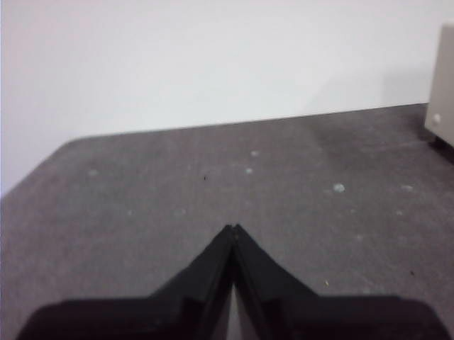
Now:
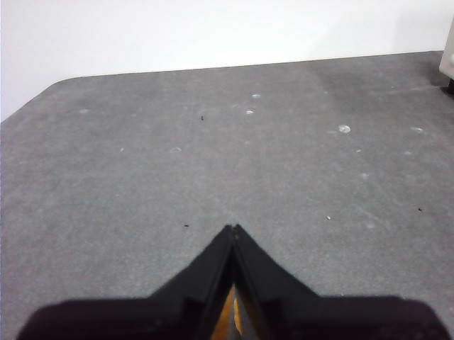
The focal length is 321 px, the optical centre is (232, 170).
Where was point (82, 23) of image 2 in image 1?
[93, 89]
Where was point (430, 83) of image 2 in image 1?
[418, 138]
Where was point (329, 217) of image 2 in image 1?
[327, 283]
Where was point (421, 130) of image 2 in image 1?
[410, 188]
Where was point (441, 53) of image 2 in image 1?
[427, 106]
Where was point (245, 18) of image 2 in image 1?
[242, 81]
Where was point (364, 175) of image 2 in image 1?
[358, 237]
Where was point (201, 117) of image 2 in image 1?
[204, 177]
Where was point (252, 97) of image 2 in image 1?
[251, 155]
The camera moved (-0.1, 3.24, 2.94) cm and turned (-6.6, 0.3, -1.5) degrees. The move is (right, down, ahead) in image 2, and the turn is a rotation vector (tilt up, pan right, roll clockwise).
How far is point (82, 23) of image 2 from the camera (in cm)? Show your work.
In image 1: (93, 89)
Lens distortion: small
Without the rotation = (93, 89) rotated by (6.6, -0.3, 1.5) degrees = (88, 44)
Shift in y = 44 - 23 = 21 px
Pixels from centre = 44 - 170 = -126 px
Depth = (focal length * move down - pixels from centre * move ahead) / shift = (321 * 3.24 - (-126) * 2.94) / 21 = (1040.04 - (-370.44)) / 21 = 1410.48 / 21 = 67.2 cm
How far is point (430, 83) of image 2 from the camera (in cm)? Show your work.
In image 1: (418, 138)
Lens distortion: small
Without the rotation = (418, 138) rotated by (6.6, -0.3, 1.5) degrees = (420, 105)
Shift in y = 105 - 83 = 22 px
Pixels from centre = 105 - 170 = -65 px
Depth = (focal length * move down - pixels from centre * move ahead) / shift = (321 * 3.24 - (-65) * 2.94) / 22 = (1040.04 - (-191.1)) / 22 = 1231.14 / 22 = 56.0 cm
